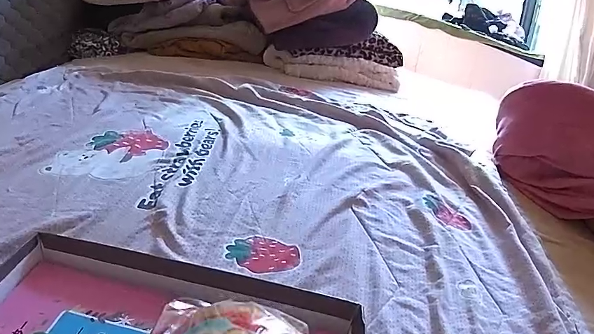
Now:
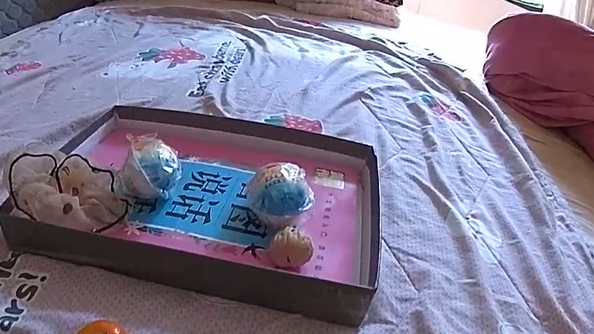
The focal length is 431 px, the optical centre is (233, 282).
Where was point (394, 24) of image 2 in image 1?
[393, 88]
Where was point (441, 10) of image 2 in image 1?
[440, 65]
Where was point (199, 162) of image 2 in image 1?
[132, 326]
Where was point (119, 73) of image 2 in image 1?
[63, 169]
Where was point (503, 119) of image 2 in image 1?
[521, 224]
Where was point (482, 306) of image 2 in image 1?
out of view
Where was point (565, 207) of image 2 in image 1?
out of view
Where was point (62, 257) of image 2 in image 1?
out of view
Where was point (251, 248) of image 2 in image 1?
out of view
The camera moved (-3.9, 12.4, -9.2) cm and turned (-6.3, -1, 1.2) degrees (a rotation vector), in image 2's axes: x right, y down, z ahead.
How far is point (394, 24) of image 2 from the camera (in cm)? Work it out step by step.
Same point in image 1: (393, 88)
Lens distortion: too large to triangulate
Estimated depth ~ 106.4 cm
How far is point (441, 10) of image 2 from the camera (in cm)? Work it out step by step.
Same point in image 1: (440, 65)
Lens distortion: too large to triangulate
Estimated depth ~ 214.1 cm
